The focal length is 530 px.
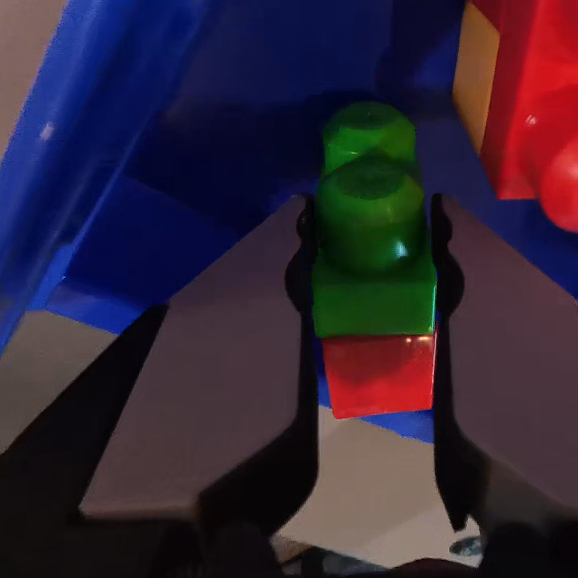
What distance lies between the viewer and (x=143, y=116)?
0.108m

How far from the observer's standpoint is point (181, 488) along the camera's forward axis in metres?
0.070

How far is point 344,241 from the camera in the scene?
121 mm

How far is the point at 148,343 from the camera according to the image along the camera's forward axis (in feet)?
0.302

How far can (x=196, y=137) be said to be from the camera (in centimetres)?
17.5

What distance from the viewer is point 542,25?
3.58 inches

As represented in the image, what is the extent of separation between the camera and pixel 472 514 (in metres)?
0.074

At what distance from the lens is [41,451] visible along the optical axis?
0.077 m
